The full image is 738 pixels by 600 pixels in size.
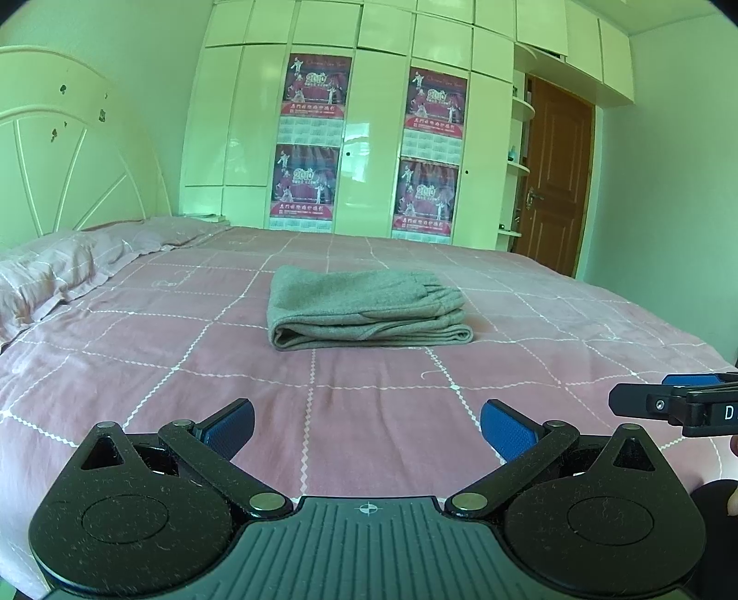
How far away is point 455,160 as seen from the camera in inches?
81.35

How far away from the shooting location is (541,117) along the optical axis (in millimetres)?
2379

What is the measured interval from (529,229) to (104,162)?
304.9 cm

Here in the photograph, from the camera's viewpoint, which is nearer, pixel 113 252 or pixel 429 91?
pixel 113 252

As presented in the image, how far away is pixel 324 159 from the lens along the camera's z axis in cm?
197.1

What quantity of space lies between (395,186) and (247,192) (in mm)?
933

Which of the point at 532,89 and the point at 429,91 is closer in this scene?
the point at 429,91

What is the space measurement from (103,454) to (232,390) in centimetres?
23.4

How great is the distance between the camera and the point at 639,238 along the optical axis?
2.183 metres

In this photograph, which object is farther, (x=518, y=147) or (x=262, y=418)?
(x=518, y=147)

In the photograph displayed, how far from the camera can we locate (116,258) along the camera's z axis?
708 mm

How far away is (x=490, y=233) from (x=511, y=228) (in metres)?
0.611

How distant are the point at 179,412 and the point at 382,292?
349 mm

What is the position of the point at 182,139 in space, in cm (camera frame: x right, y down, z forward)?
(-117.4, -115.5, 173.1)

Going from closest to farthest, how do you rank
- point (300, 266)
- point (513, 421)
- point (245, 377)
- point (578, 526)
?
point (578, 526)
point (513, 421)
point (245, 377)
point (300, 266)

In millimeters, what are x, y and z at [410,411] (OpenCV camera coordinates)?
(37, 79, 306)

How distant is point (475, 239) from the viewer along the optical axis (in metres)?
2.290

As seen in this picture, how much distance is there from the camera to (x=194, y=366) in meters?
0.328

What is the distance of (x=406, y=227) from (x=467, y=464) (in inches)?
82.62

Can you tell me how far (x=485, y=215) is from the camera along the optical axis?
2.231 meters

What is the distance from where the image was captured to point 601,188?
2.601m

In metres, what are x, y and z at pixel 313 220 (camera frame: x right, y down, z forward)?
(-0.353, -0.643, 2.107)

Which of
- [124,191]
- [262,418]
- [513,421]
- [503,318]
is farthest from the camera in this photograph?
[124,191]
